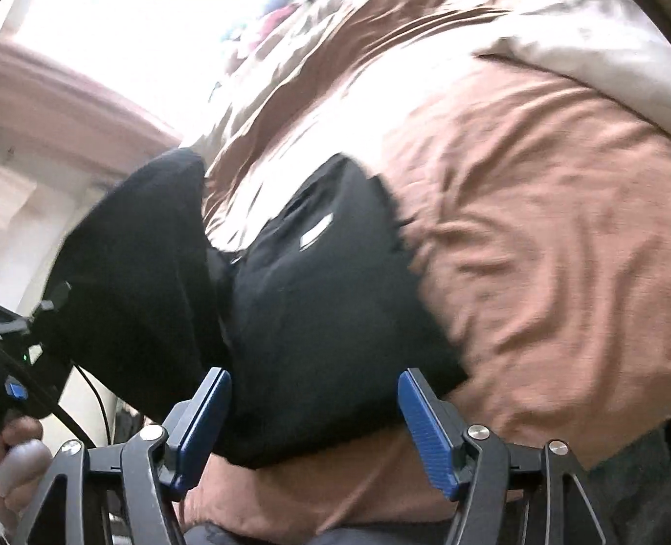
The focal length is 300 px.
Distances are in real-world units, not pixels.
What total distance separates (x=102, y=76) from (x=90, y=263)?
1.91 m

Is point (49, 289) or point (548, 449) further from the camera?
point (49, 289)

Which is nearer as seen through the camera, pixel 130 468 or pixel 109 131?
pixel 130 468

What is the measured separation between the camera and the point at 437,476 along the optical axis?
0.226 feet

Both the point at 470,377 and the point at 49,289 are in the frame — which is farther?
the point at 470,377

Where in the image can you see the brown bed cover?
(563, 258)

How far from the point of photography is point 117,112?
1209mm

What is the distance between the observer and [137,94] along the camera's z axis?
130.0 centimetres

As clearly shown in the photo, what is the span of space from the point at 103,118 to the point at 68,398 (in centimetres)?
144.8

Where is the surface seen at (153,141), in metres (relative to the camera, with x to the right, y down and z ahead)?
(-0.999, -0.757, 1.396)

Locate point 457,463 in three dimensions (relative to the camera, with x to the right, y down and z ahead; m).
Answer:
(0.033, 0.049, 0.064)

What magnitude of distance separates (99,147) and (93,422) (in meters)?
1.47

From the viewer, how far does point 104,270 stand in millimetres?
137

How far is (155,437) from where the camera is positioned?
2.52 inches

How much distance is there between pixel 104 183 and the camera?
1443 millimetres

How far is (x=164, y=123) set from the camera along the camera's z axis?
137.5 centimetres

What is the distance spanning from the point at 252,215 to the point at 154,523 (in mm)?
578

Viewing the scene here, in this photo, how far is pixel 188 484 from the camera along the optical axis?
0.196ft
